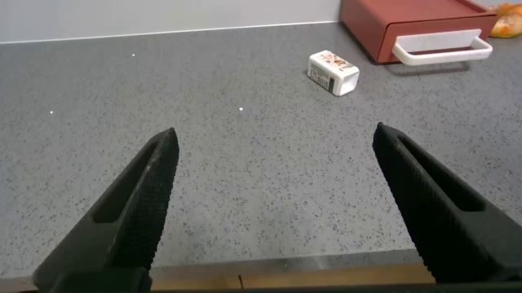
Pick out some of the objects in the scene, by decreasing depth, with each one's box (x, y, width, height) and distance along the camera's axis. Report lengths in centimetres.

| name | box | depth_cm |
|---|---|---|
| red box with handle | [340, 0, 158, 65] | 44.6 |
| small white box | [307, 50, 53, 46] | 40.6 |

